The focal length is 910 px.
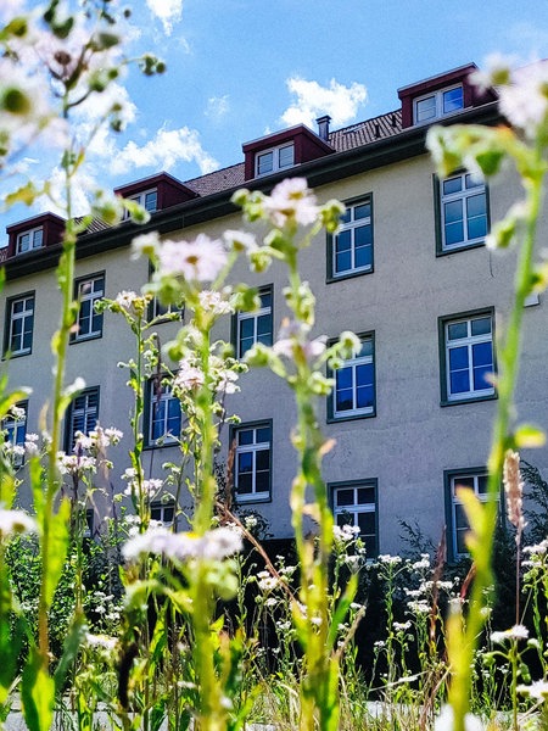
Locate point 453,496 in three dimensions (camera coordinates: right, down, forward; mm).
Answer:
(2840, 2070, 14453)

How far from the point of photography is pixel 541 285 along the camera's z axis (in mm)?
837

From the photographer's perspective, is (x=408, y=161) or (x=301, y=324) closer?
(x=301, y=324)

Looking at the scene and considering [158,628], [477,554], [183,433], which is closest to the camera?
[477,554]

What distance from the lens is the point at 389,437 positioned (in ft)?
49.9

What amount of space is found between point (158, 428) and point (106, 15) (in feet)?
57.8

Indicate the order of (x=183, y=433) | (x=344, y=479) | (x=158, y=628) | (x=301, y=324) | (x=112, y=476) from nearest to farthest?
(x=301, y=324) < (x=158, y=628) < (x=183, y=433) < (x=344, y=479) < (x=112, y=476)

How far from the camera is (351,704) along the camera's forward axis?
4352mm

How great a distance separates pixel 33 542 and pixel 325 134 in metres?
14.6

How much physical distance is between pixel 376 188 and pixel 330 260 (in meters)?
1.56

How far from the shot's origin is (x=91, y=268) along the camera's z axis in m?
21.2

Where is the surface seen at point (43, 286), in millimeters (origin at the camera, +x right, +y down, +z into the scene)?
(-5582, -1900, 22109)

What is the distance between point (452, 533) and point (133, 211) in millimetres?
13981

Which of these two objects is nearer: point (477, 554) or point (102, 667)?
point (477, 554)

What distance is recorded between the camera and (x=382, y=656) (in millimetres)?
12250

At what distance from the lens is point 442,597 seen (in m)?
10.5

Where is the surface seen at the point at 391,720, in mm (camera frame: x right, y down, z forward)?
(548, 1657, 4266)

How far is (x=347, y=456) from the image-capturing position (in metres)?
15.6

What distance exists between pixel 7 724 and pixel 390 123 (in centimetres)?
1806

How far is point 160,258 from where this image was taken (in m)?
1.13

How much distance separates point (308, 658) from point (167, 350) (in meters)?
0.41

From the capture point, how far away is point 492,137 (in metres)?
0.78

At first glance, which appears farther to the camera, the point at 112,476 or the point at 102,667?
the point at 112,476
